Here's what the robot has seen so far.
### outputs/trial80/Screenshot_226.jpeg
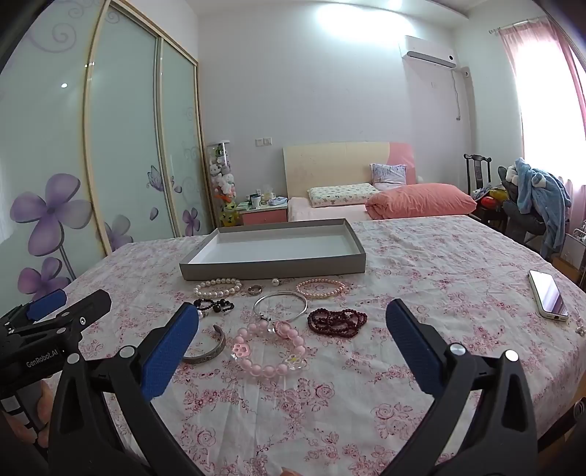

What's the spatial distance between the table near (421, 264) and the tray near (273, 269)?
approx. 26.0 centimeters
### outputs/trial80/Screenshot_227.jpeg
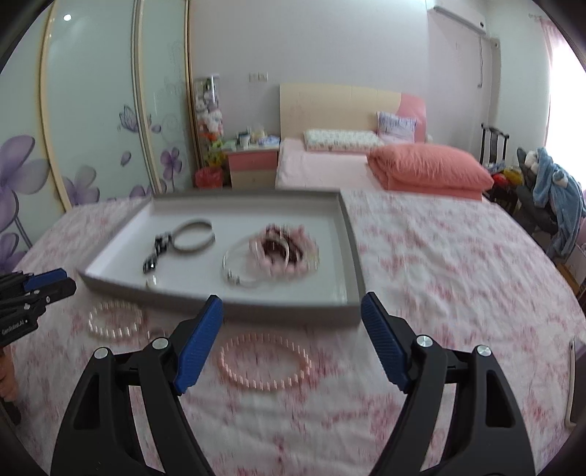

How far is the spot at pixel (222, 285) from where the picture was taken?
approx. 22.1 centimeters
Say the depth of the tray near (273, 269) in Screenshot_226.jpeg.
approx. 36.1 centimeters
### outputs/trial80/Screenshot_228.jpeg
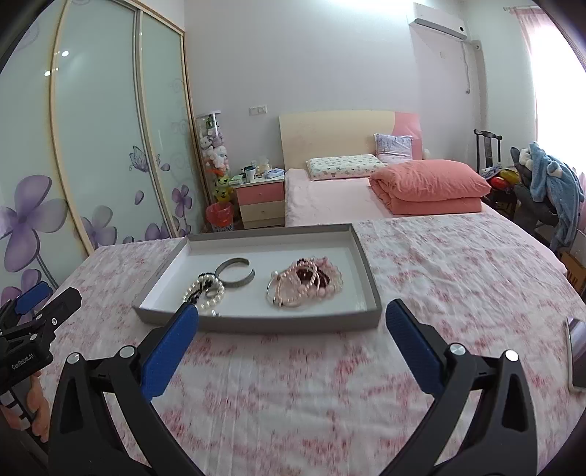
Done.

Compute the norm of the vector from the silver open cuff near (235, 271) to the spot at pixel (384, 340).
approx. 24.8 centimeters
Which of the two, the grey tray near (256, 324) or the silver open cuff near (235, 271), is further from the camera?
the silver open cuff
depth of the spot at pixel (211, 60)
approx. 166.4 centimeters
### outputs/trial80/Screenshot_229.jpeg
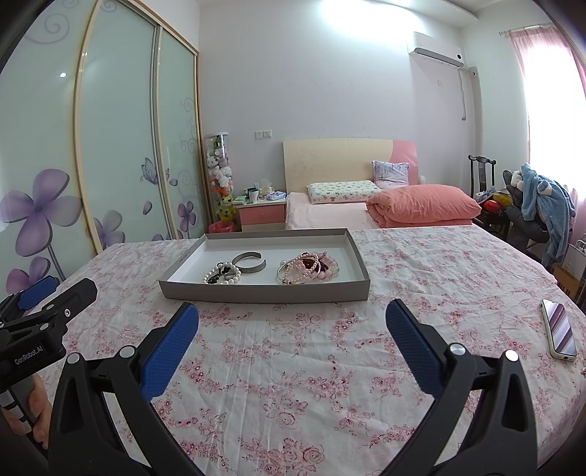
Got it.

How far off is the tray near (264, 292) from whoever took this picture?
approx. 30.3 centimeters
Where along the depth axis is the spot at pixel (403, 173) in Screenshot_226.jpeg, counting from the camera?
approx. 220.8 centimeters
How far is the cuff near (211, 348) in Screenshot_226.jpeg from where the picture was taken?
approx. 22.9 centimeters
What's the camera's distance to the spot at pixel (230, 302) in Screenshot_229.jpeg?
approx. 31.7 centimeters
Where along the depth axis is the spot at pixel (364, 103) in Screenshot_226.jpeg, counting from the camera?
approx. 211.7 centimeters
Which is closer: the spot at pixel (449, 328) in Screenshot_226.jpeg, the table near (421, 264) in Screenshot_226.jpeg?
the spot at pixel (449, 328) in Screenshot_226.jpeg
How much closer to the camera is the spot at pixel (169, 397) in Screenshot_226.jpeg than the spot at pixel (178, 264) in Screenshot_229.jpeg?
23.0 centimeters
